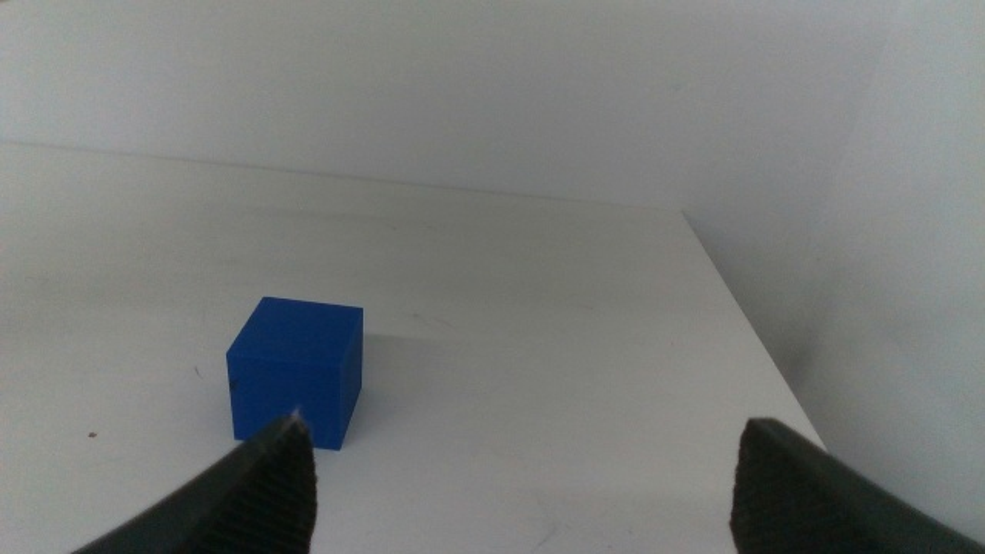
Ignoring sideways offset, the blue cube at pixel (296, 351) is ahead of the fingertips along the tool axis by 7.4 inches.
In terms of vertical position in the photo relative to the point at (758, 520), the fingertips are further up.
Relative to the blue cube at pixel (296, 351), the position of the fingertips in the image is lower.
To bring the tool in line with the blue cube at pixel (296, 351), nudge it left.
